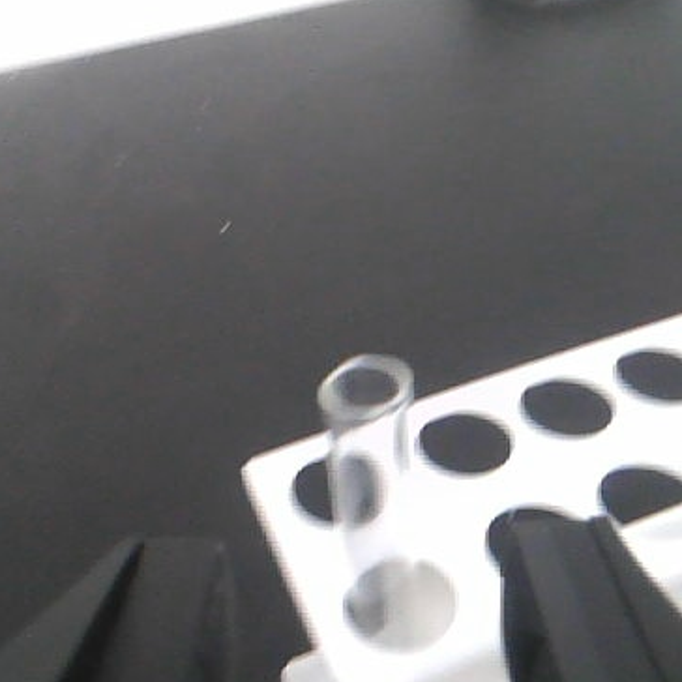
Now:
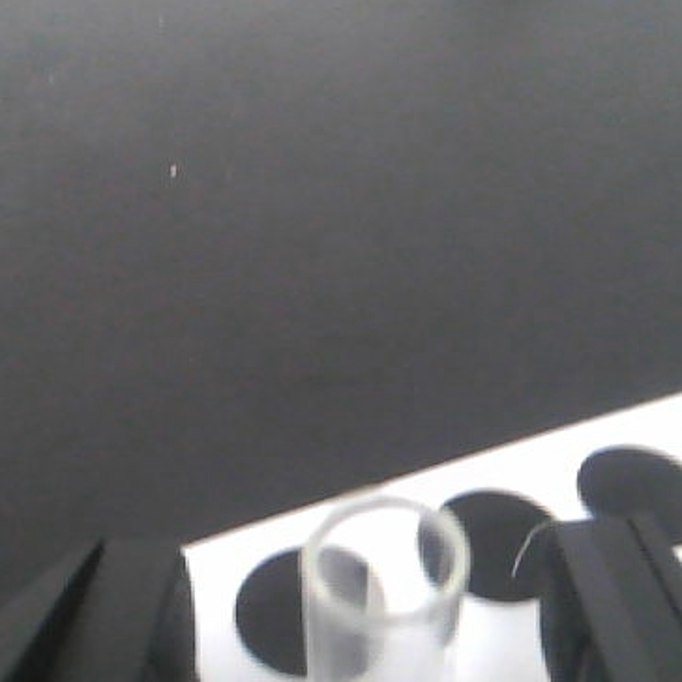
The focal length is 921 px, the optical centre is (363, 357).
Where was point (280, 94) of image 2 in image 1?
[312, 156]
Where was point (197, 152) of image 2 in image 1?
[244, 211]
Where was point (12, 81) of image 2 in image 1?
[86, 165]
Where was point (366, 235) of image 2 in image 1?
[389, 267]
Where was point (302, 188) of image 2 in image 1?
[334, 232]
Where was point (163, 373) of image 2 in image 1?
[225, 389]
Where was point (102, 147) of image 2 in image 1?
[164, 213]
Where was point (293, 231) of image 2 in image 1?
[327, 268]
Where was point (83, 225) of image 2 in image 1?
[153, 278]
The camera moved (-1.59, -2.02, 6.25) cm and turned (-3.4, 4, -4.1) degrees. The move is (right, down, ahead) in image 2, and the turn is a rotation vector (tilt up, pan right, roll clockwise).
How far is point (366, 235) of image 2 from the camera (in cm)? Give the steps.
In image 1: (389, 267)
Lens distortion: small
Without the rotation = (389, 267) rotated by (3.4, -4, 4.1) degrees = (333, 211)
Shift in x = 333 − 366 = -33 px
Pixels from centre = 333 − 363 = -30 px
Depth = (focal length × move right − pixels from centre × move ahead) ÷ shift = (921 × (-1.59) − (-30) × 6.25) ÷ (-33) = (-1464.39 − (-187.5)) ÷ (-33) = -1276.89 ÷ (-33) = 38.7 cm
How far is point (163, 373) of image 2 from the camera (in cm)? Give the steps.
In image 1: (225, 389)
Lens distortion: small
Without the rotation = (225, 389) rotated by (3.4, -4, 4.1) degrees = (158, 322)
Shift in y = 322 − 373 = -51 px
Pixels from centre = 322 − 357 = -35 px
Depth = (focal length × move down − pixels from centre × move ahead) ÷ shift = (921 × (-2.02) − (-35) × 6.25) ÷ (-51) = (-1860.42 − (-218.75)) ÷ (-51) = -1641.67 ÷ (-51) = 32.2 cm
